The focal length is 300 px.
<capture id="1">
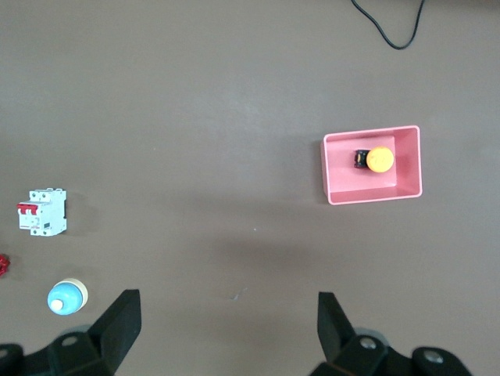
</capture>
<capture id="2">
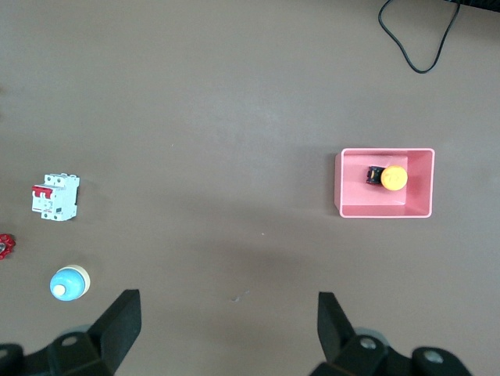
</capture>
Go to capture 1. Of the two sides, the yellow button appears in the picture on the right.
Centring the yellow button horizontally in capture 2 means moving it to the left.
